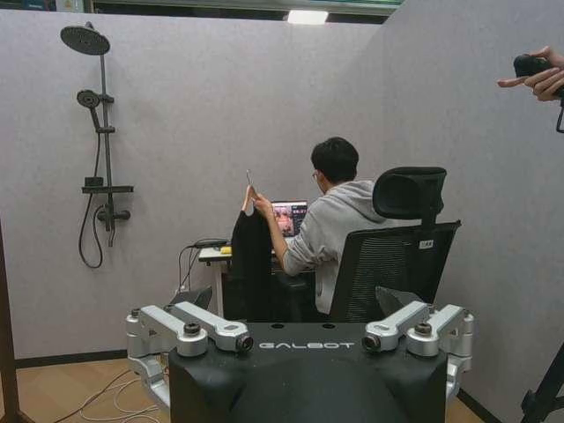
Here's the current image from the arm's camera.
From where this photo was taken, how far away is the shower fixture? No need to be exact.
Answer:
Its depth is about 1.9 meters.
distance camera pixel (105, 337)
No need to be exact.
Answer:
I'd estimate 2.0 meters.
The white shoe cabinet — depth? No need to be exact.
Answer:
I don't see any white shoe cabinet in this image.
